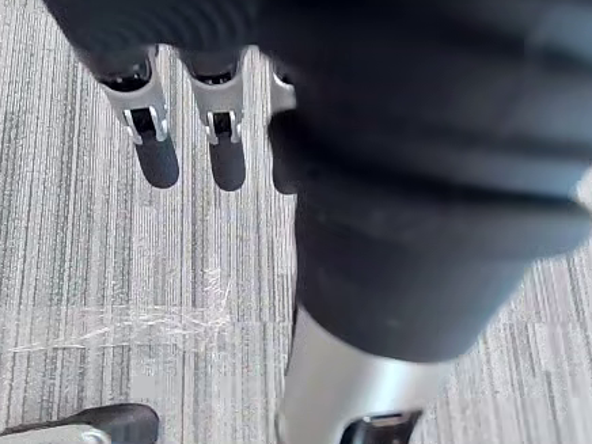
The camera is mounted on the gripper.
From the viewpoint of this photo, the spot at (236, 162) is 18.6 centimetres away.
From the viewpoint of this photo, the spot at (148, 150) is 17.2 centimetres away.
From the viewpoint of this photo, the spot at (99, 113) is 62.4 centimetres away.
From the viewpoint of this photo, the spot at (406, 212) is 5.0 centimetres away.
